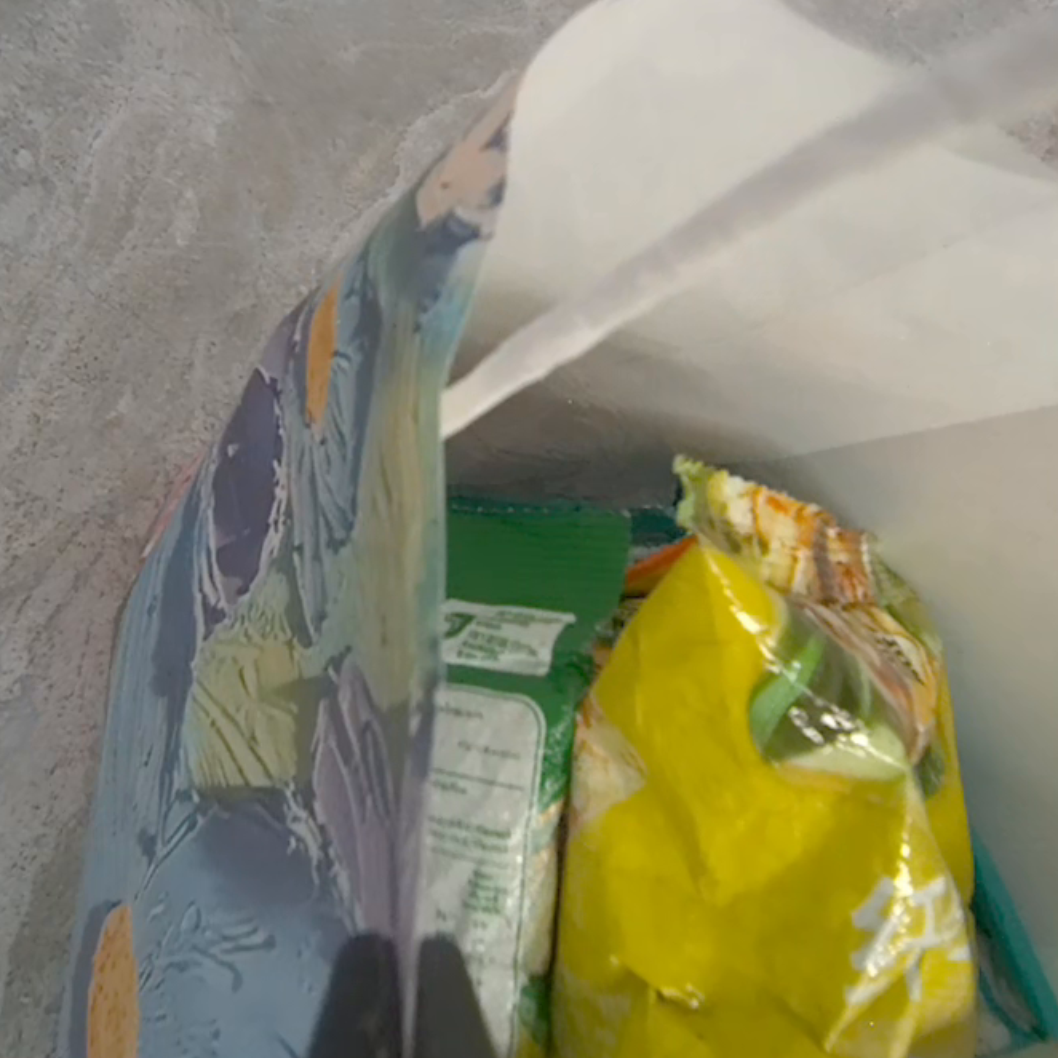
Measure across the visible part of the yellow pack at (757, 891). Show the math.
Physical size ≈ 5.7 cm
Opposite edges: (562, 883), (966, 901)
Size in the image = √((966 − 562)² + (901 − 883)²) = 404 px
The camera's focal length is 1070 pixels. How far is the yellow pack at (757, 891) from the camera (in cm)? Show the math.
Depth = focal length × physical size ÷ size in the image = 1070 × 5.7 ÷ 404 = 15.1 cm
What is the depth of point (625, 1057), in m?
0.15
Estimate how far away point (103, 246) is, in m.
0.37
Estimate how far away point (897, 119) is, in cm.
13.2
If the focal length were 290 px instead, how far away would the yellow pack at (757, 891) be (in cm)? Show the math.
Depth = focal length × physical size ÷ size in the image = 290 × 5.7 ÷ 404 = 4.1 cm
